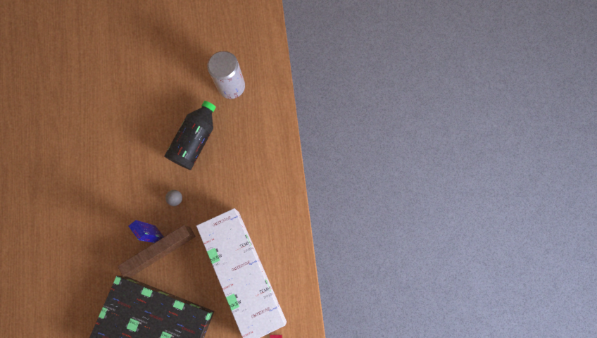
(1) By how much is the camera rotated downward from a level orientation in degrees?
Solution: 78 degrees.
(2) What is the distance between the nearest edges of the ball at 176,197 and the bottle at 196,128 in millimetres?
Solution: 54 mm.
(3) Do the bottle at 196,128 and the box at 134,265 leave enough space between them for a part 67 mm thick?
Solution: Yep.
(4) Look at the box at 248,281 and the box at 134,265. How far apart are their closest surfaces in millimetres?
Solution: 21 mm.
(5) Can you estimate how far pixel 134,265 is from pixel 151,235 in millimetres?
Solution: 80 mm.
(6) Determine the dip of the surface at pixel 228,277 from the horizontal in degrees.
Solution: 0 degrees.
